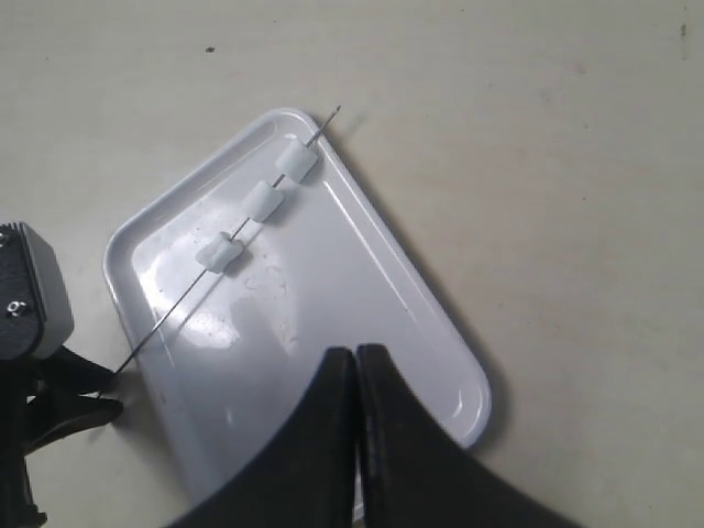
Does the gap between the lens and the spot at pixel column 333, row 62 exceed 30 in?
No
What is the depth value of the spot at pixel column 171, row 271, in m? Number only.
0.396
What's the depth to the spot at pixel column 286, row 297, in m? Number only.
0.357
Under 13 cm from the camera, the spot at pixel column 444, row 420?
No
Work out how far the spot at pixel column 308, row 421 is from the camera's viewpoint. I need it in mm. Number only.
85
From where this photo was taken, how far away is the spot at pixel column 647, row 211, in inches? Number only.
11.7
